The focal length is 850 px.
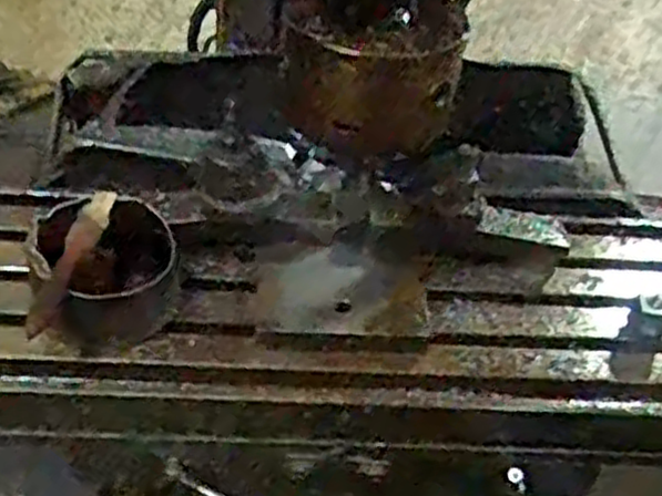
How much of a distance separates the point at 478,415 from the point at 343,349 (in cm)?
10.9

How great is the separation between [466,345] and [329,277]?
0.12m

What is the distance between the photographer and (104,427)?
23.45 inches

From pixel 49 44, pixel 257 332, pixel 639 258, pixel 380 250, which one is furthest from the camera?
pixel 49 44

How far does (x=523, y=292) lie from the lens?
70.6 centimetres

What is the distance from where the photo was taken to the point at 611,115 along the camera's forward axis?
2016 millimetres

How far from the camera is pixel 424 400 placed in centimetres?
61.0

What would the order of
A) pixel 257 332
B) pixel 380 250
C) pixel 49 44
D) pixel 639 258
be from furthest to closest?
pixel 49 44 → pixel 639 258 → pixel 380 250 → pixel 257 332

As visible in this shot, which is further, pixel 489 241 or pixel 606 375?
pixel 489 241

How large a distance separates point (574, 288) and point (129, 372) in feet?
1.21

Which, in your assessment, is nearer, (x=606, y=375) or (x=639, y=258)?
(x=606, y=375)

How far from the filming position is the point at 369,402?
599 mm

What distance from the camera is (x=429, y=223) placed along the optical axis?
27.32 inches

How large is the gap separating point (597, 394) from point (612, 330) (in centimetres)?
7.4

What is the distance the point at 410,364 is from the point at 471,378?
0.05 m

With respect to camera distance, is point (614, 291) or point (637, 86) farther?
point (637, 86)

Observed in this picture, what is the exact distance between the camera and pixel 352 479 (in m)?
0.64

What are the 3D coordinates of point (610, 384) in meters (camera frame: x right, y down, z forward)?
(0.207, 0.103, 0.629)

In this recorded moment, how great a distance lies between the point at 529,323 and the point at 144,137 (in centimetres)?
38.2

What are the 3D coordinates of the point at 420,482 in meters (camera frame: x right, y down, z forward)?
(0.071, 0.185, 0.655)

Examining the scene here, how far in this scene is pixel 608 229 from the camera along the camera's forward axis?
2.573 feet

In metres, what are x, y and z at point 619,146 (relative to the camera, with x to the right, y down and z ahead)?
(0.693, -0.238, 2.097)

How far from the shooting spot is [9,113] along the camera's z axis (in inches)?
61.61
